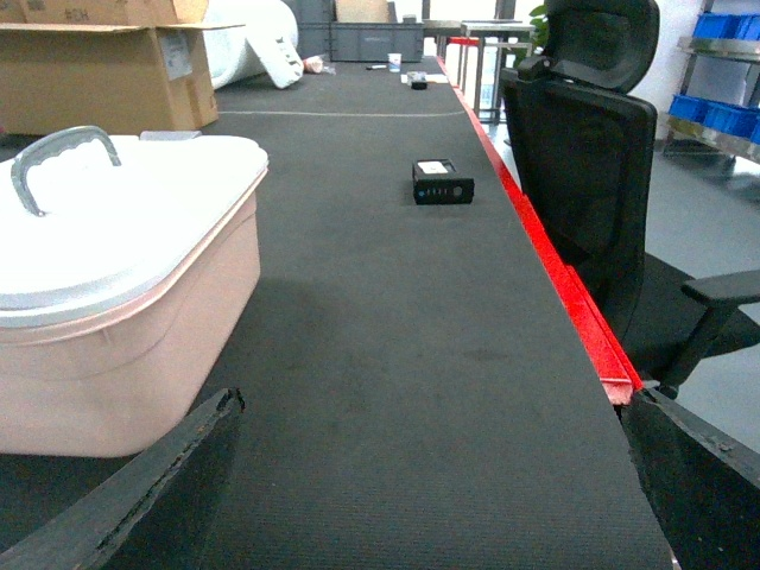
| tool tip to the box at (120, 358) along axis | 15 cm |
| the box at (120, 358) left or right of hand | left |
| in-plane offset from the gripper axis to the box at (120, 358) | left: 17 cm, down: 11 cm |
